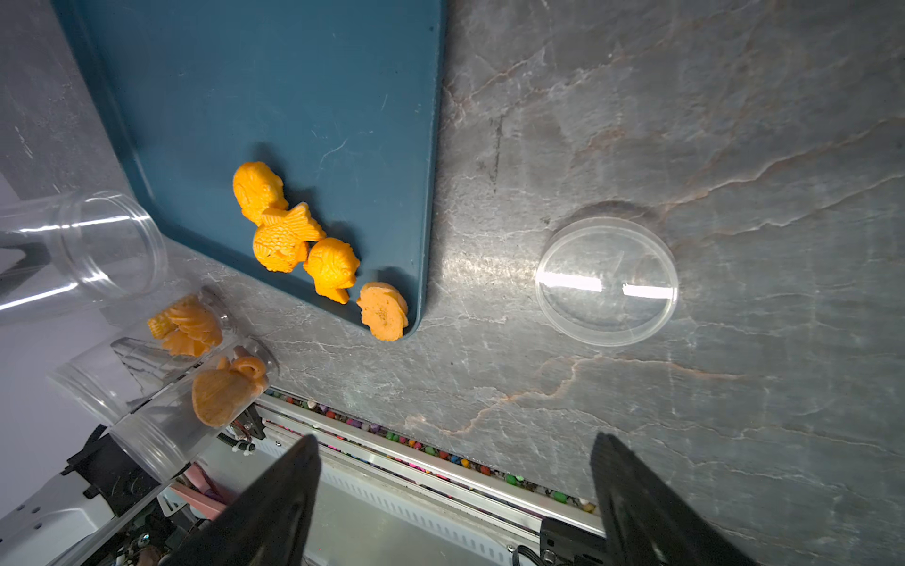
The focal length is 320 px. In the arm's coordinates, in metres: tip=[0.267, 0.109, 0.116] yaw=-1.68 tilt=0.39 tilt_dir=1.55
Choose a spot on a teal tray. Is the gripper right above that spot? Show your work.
Teal tray: pixel (269, 74)
Going straight down, the gripper lands at: (529, 279)
Offset right in the image ≈ -0.168 m
Offset up in the image ≈ 0.097 m
Image right, in the arm's axes = (cos(yaw), sin(yaw)) = (cos(-1.68), sin(-1.68)) = (-0.109, -0.994)
Image up, in the arm's axes = (-sin(yaw), cos(yaw)) = (0.994, -0.109)
Move = offset right × image right + offset up × image up = -0.168 × (-0.109, -0.994) + 0.097 × (0.994, -0.109) = (0.115, 0.156) m
New position = tip + move = (0.267, 0.109) + (0.115, 0.156) = (0.382, 0.265) m
Distance to move = √(0.115² + 0.156²) = 0.194 m
Lined up (within 0.02 m)? 0.194 ≥ 0.02, so no
